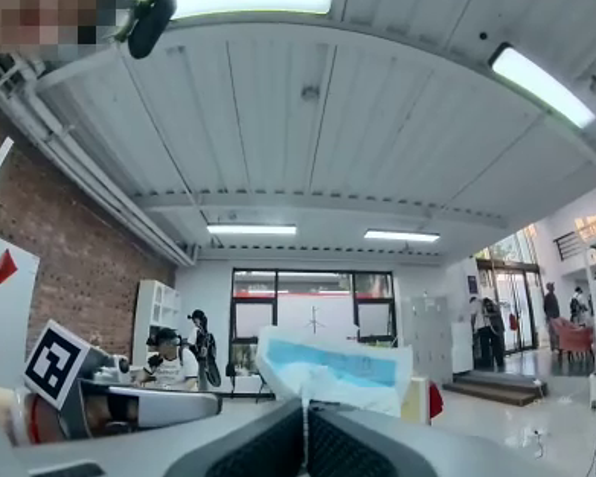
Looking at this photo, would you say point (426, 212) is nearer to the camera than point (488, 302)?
yep

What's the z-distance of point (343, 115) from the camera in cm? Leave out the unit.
201

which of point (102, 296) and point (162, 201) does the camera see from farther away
point (162, 201)

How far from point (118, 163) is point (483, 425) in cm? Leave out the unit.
530

